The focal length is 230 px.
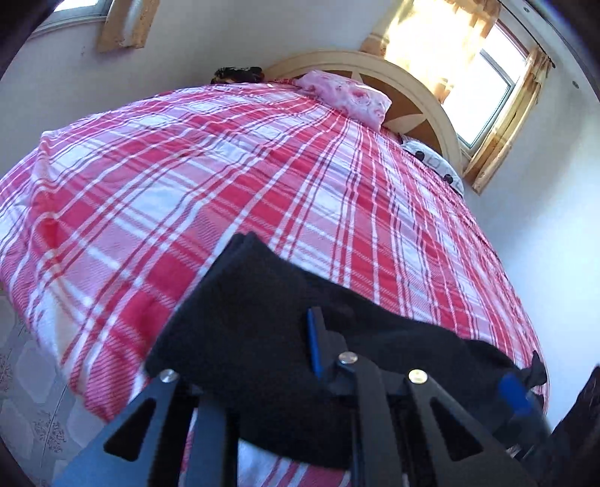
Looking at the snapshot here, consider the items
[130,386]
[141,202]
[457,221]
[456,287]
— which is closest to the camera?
[130,386]

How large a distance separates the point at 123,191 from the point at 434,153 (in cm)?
171.5

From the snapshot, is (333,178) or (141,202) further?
(333,178)

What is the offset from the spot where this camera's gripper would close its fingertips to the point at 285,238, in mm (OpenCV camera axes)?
(-8, -53, 108)

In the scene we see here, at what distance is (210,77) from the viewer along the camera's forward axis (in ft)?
4.702

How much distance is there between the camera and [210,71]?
137.3cm

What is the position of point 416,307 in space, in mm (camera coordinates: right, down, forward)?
(161, 67, 265)

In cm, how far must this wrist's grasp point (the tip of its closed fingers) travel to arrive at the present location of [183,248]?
11.4

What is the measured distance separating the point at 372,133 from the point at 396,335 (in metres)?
1.183

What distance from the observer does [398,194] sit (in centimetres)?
50.0

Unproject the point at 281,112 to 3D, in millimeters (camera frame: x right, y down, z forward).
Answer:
(-35, -438, 602)

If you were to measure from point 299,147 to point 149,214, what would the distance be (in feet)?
1.115

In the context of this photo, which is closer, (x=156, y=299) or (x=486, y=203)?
(x=156, y=299)

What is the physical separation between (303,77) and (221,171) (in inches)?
49.81

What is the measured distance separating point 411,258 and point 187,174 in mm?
352

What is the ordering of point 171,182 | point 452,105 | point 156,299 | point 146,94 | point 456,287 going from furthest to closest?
1. point 452,105
2. point 146,94
3. point 456,287
4. point 171,182
5. point 156,299

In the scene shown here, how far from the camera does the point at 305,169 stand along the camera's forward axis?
372mm

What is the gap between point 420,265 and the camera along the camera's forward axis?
34.5 cm

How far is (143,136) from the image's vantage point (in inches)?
9.84

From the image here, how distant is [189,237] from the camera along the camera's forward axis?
0.191 metres

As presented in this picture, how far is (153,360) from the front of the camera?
11.3 centimetres

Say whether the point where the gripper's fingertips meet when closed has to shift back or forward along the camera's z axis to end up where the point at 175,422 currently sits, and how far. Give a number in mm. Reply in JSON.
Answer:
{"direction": "back", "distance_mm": 82}

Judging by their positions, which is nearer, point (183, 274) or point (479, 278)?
point (183, 274)

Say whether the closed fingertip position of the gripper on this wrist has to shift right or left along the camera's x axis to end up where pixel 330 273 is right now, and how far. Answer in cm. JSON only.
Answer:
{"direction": "right", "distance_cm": 3.9}

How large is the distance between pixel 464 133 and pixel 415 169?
4.076 ft

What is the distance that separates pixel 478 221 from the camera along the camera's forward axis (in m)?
1.737

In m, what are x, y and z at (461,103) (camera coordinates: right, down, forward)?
(1.396, -1.265, 1.187)
